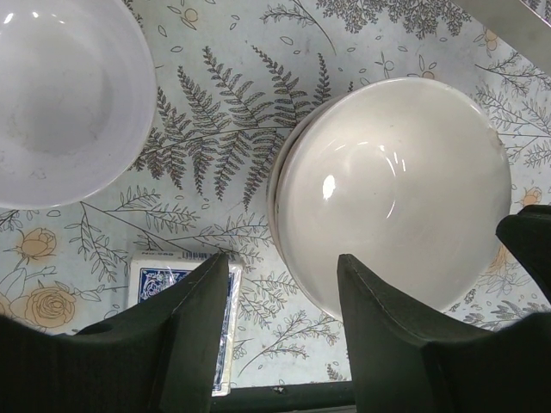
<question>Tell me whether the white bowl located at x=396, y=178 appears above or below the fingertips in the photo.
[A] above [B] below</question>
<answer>A</answer>
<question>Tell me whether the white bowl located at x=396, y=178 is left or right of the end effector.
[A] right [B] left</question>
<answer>A</answer>
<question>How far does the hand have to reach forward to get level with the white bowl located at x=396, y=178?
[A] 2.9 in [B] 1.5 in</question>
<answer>A</answer>
